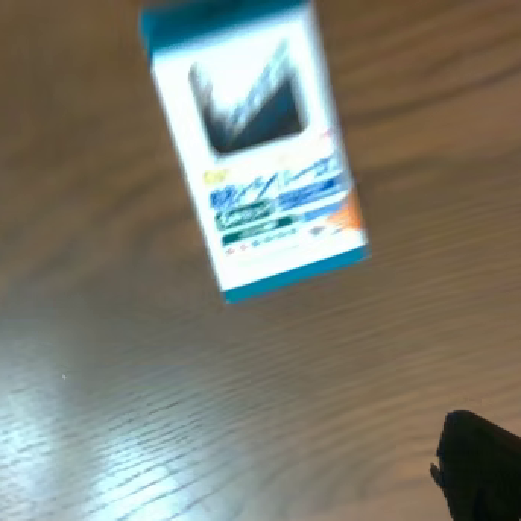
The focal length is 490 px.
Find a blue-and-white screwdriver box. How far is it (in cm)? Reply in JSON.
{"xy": [234, 47], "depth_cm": 22.2}
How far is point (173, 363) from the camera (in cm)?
27.6
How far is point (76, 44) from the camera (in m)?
0.238
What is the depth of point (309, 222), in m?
0.241
